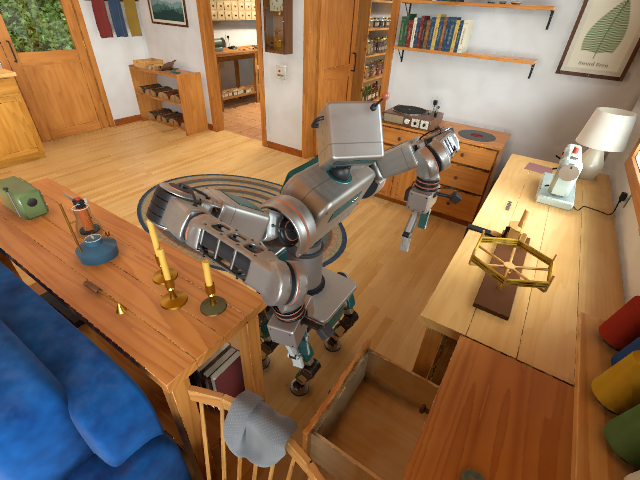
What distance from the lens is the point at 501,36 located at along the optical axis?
2.678 metres

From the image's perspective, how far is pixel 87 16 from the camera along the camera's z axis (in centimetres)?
426.9

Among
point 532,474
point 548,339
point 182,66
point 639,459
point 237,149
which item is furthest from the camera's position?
point 182,66

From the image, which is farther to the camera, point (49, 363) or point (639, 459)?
point (49, 363)

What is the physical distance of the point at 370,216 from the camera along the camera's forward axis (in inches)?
126.45

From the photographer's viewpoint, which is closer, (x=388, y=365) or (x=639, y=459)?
(x=639, y=459)

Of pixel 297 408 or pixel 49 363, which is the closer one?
pixel 49 363

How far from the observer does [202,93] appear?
15.596 ft

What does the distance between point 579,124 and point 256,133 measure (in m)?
3.839

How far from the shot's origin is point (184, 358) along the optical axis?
100.2cm

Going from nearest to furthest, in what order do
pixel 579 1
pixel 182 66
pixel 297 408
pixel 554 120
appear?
pixel 297 408 < pixel 579 1 < pixel 554 120 < pixel 182 66

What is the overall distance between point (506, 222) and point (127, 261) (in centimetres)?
175.9

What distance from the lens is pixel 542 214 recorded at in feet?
5.974

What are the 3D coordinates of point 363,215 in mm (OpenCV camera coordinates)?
(410, -231, 3221)

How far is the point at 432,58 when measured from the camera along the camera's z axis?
301.4cm

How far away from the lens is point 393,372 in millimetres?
1292

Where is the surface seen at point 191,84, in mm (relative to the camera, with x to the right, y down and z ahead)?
(-1717, -2078, 4564)

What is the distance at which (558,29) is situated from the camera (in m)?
2.479

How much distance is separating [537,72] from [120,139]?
4.757 m

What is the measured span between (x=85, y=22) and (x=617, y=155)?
575.1cm

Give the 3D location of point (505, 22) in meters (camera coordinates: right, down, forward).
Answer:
(1.426, -1.672, 2.625)

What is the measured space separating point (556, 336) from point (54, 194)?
7.571ft

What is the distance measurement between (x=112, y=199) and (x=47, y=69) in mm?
2310
